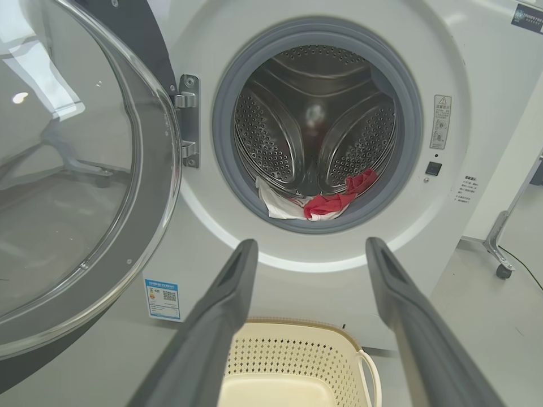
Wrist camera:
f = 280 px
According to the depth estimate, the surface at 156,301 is 59 cm from the camera.
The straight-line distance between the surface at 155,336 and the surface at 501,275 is 115 cm.
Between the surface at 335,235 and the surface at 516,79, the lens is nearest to the surface at 516,79.
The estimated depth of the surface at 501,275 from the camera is 91 cm.
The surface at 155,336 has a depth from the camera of 57 cm.
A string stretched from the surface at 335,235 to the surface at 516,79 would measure 36 cm.
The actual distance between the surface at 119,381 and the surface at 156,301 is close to 15 cm.
